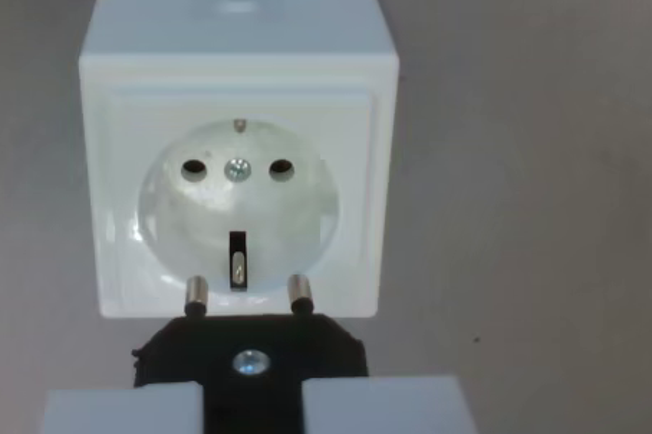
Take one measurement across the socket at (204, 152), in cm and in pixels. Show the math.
Real size ≈ 5.9 cm
Opposite edges: (86, 152), (389, 152)
Apparent size = 389 − 86 = 303 px
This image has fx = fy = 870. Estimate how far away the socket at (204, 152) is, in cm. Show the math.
Distance from the camera = focal length × real size ÷ apparent size = 870 × 5.9 ÷ 303 = 16.9 cm
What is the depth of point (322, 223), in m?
0.18
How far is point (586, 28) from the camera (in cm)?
20.8
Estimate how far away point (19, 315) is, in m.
0.24
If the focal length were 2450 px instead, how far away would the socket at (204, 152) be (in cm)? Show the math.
Distance from the camera = focal length × real size ÷ apparent size = 2450 × 5.9 ÷ 303 = 47.7 cm
